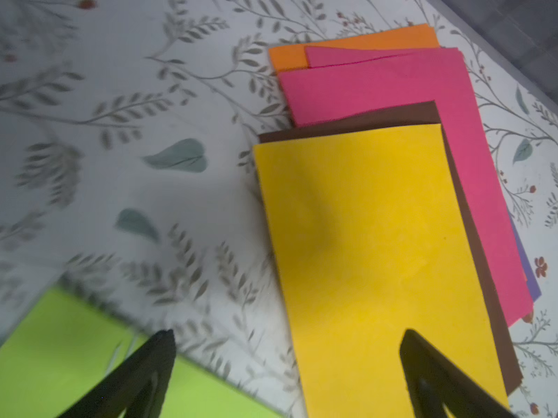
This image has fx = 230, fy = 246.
Prompt: Which one is farther, camera-wise: the spot at pixel (438, 21) or the spot at pixel (292, 231)?
Response: spot at pixel (438, 21)

Prompt: need distance the spot at pixel (399, 112) to the spot at pixel (110, 215)
Report lengths in inches.
Response: 7.7

Prompt: which of the spot at pixel (434, 227) and the spot at pixel (110, 215) does the camera see from farther away
Response: spot at pixel (434, 227)

Prompt: How far is the spot at pixel (476, 322) from where the picture was taken? Report lengths in inches.
Response: 6.5

Prompt: From the camera's viewpoint, is the spot at pixel (484, 113) closer in than the spot at pixel (399, 112)? True or false?
Response: False.

